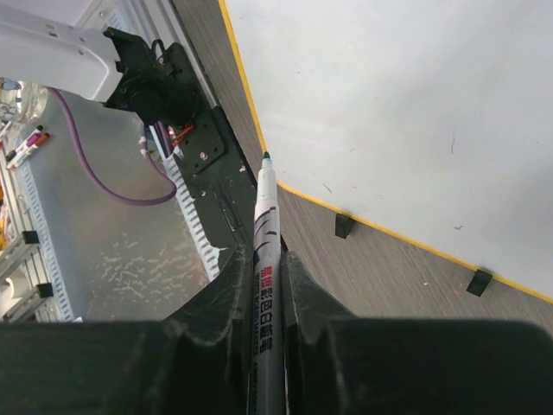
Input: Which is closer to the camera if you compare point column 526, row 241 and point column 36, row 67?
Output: Point column 526, row 241.
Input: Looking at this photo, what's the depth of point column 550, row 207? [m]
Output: 0.241 m.
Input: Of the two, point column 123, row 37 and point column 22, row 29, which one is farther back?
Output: Point column 123, row 37.
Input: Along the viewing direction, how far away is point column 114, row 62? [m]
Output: 0.395 m.
